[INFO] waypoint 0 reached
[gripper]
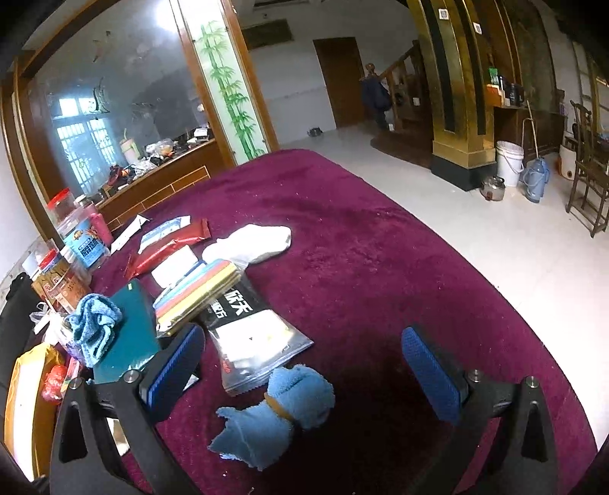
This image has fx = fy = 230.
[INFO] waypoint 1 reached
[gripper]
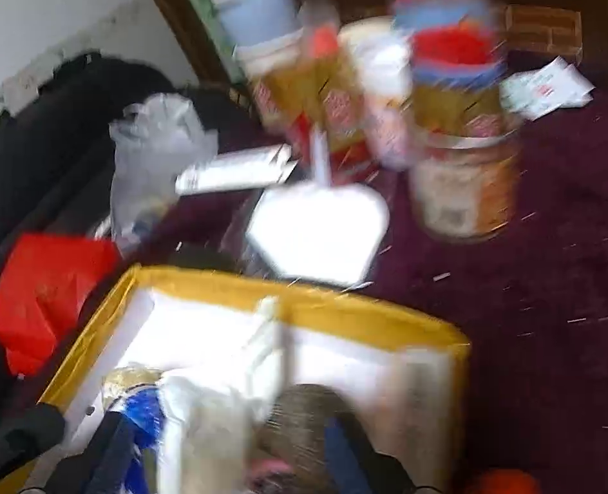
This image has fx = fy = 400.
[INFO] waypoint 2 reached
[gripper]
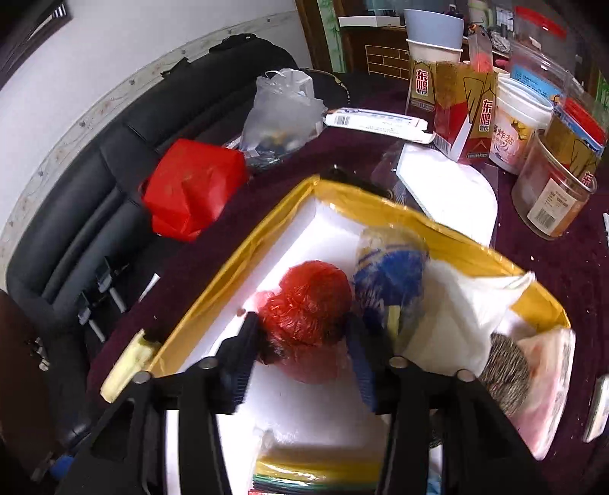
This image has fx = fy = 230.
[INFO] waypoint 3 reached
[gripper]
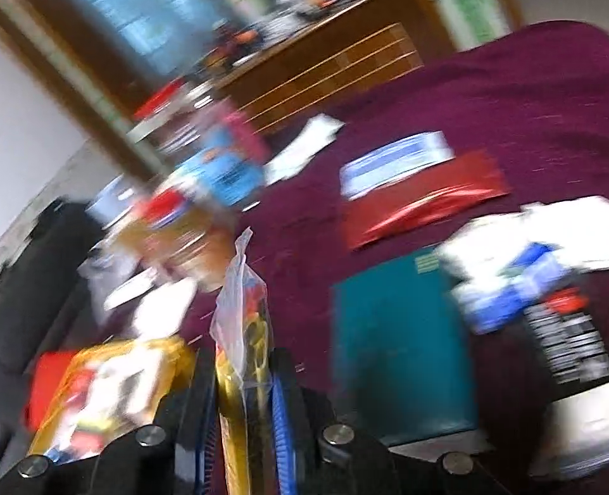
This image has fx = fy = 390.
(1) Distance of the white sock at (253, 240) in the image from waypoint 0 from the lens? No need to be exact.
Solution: In camera coordinates, the white sock at (253, 240) in the image from waypoint 0 has a depth of 26cm.
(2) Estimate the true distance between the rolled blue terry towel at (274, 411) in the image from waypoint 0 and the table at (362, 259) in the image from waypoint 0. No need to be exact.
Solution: From the rolled blue terry towel at (274, 411) in the image from waypoint 0 to the table at (362, 259) in the image from waypoint 0 it is 16cm.
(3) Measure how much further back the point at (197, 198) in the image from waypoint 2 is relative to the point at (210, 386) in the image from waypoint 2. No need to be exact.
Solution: The extra depth of the point at (197, 198) in the image from waypoint 2 over the point at (210, 386) in the image from waypoint 2 is 49cm.
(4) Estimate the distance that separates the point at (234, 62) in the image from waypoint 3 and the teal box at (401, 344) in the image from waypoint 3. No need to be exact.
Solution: From the point at (234, 62) in the image from waypoint 3 to the teal box at (401, 344) in the image from waypoint 3 it is 126cm.
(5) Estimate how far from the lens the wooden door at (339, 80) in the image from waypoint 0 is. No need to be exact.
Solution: The picture puts the wooden door at (339, 80) in the image from waypoint 0 at a depth of 358cm.
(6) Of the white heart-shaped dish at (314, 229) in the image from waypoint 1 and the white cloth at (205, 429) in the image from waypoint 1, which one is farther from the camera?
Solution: Measured from the camera, the farther of the white cloth at (205, 429) in the image from waypoint 1 and the white heart-shaped dish at (314, 229) in the image from waypoint 1 is the white heart-shaped dish.
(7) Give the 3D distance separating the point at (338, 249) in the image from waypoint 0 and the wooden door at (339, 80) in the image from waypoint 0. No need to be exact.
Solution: The segment joining the point at (338, 249) in the image from waypoint 0 and the wooden door at (339, 80) in the image from waypoint 0 has a length of 481cm.
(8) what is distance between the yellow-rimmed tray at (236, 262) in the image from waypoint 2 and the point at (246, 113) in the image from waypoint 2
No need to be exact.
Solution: The real-world distance between the yellow-rimmed tray at (236, 262) in the image from waypoint 2 and the point at (246, 113) in the image from waypoint 2 is approximately 95cm.
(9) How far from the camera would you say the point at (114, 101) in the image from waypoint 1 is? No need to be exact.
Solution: The point at (114, 101) in the image from waypoint 1 sits 113cm from the camera.
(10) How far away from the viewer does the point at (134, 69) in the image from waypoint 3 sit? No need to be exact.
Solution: From where the picture was taken, the point at (134, 69) in the image from waypoint 3 is about 149cm away.
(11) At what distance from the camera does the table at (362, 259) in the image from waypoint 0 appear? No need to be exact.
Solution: From where the picture was taken, the table at (362, 259) in the image from waypoint 0 is about 23cm away.
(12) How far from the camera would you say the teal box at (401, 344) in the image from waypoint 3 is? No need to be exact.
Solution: From the lens, the teal box at (401, 344) in the image from waypoint 3 is about 23cm away.
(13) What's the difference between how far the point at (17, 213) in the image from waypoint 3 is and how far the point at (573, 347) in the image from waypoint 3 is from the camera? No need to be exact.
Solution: With the point at (573, 347) in the image from waypoint 3 set to zero depth, the point at (17, 213) in the image from waypoint 3 sits at 117cm.
